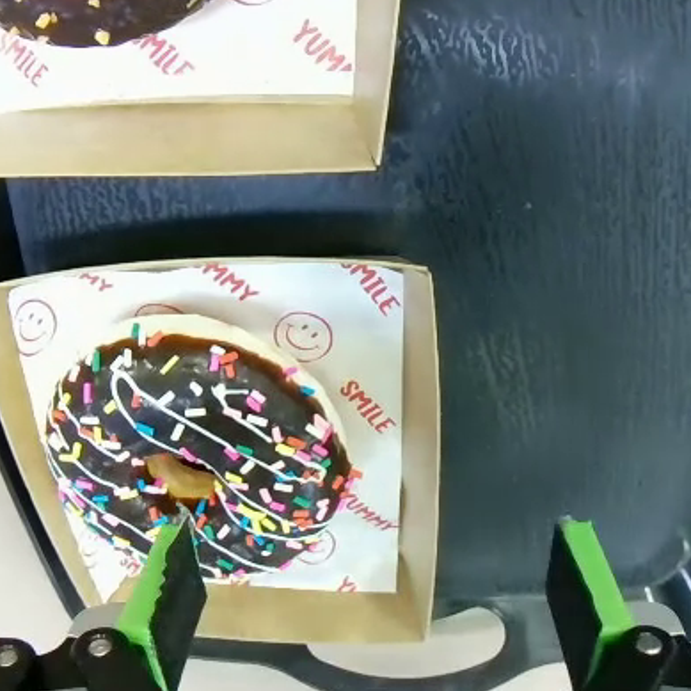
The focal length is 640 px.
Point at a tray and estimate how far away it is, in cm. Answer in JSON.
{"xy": [635, 173], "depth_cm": 16.8}
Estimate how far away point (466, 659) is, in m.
0.251
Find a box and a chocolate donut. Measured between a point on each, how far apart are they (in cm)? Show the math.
Box: pixel (286, 613), depth ≈ 22.8 cm
Chocolate donut: pixel (180, 391), depth ≈ 16.7 cm
Gap in the image plane ≈ 8.9 cm
Depth gap = 22.8 − 16.7 = 6.1 cm
Total distance = √(gap in the image plane² + depth gap²) = √(8.9² + 6.1²) = 10.8 cm
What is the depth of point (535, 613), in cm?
25.4
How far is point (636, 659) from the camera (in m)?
0.085
